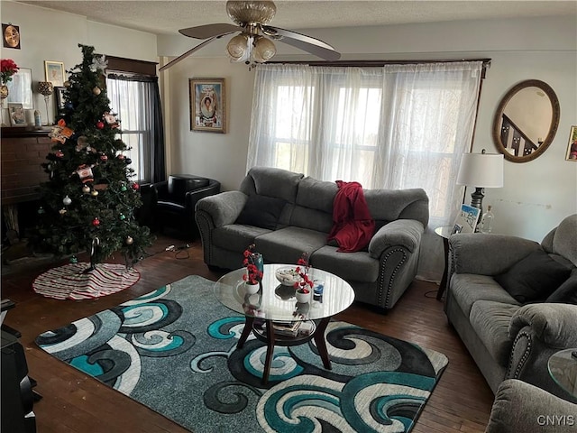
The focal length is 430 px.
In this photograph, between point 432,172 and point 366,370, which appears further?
point 432,172

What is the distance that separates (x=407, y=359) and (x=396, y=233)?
1.01 m

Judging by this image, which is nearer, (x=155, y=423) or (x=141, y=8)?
(x=155, y=423)

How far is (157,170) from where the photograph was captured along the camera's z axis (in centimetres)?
591

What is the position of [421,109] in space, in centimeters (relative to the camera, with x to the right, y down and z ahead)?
(131, -105, 422)

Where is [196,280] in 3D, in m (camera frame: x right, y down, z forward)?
(-0.90, 0.62, 4.20)

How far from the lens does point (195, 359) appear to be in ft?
9.46

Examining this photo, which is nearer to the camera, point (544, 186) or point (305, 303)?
point (305, 303)

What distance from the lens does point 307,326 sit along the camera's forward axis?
283cm

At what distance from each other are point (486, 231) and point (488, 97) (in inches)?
49.0

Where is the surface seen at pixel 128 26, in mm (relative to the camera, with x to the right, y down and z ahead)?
(-1901, -2254, 5094)

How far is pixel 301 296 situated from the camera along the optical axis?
106 inches

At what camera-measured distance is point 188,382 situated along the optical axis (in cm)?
264

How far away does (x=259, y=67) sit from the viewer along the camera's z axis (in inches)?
198

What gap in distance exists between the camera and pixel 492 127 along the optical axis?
3998mm

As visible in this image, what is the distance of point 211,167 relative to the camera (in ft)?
19.1

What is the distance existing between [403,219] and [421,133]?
0.91 meters

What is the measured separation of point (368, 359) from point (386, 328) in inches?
20.1

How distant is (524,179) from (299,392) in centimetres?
287

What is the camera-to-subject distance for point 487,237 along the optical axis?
3346mm

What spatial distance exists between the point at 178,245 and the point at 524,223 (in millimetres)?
3738

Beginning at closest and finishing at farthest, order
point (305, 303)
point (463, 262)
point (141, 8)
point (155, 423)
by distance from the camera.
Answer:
point (155, 423), point (305, 303), point (463, 262), point (141, 8)

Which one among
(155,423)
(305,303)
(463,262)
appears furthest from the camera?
(463,262)
